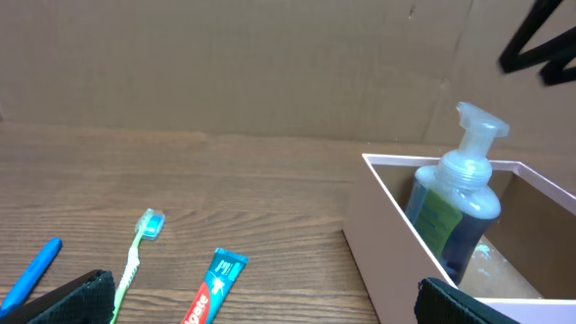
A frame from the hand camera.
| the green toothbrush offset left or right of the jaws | 5.0 inches left |
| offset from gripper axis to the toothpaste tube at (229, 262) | 1.3 inches left, 5.6 inches down |
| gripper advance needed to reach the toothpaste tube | 6.9 inches |
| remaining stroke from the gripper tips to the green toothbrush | 9.0 inches |
